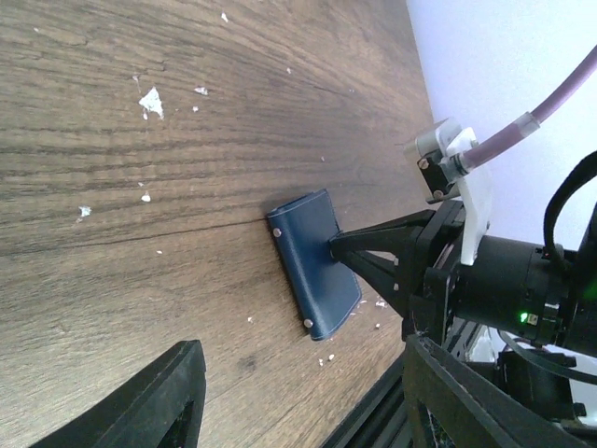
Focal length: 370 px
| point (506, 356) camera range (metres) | 0.447 |
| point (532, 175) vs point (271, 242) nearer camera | point (271, 242) |
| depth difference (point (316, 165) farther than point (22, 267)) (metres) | 0.194 |
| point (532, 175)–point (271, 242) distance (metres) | 0.604 |
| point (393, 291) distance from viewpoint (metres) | 0.260 |
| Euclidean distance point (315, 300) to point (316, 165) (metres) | 0.131 |
